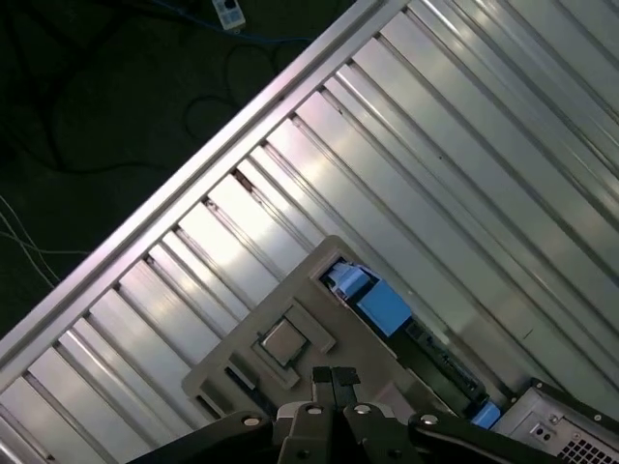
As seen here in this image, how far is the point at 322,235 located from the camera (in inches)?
14.93

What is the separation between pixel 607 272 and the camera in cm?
38.6

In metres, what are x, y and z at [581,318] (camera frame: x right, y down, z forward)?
(0.277, 0.083, 0.382)

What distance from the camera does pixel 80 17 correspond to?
1203 millimetres

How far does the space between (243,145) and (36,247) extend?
1.135m

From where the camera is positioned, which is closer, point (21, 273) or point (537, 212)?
point (537, 212)

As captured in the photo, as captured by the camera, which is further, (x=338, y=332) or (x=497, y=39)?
(x=497, y=39)

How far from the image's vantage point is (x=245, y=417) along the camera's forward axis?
0.109 m

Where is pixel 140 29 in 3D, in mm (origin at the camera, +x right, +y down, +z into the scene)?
(-532, -661, 1212)

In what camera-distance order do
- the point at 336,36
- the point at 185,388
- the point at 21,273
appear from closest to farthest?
the point at 185,388 → the point at 336,36 → the point at 21,273

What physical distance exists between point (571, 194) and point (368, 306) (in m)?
0.301

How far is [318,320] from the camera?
36.5 centimetres

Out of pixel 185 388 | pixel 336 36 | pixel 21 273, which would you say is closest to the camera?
pixel 185 388

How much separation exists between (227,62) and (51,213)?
731mm

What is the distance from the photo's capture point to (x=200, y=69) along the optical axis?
1.218 meters

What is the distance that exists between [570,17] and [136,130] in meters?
1.152

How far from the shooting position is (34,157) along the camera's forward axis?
1193 mm

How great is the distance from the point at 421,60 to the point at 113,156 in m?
1.092

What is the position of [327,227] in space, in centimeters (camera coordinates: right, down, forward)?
(2.0, -0.9, 37.9)

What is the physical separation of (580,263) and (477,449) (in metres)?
0.371

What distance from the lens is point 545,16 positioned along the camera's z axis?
0.394 meters

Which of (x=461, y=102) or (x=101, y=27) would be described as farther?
(x=101, y=27)

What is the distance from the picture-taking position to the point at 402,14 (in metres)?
0.389
